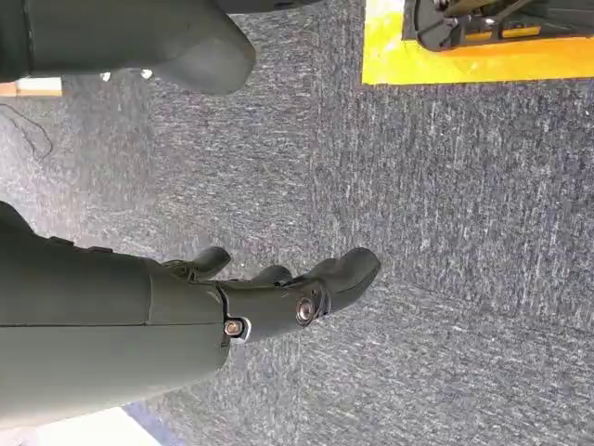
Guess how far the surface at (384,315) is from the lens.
I'd estimate 65.5 cm.
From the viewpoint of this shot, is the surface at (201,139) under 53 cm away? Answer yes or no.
no
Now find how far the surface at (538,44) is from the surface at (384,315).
Around 41.6 cm.
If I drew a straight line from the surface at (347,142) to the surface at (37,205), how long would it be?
About 135.3 cm.
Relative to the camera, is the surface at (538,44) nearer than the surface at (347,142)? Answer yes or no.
yes
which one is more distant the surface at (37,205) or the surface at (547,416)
That's the surface at (37,205).
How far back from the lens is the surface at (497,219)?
The surface at (497,219) sits about 52.9 cm away.
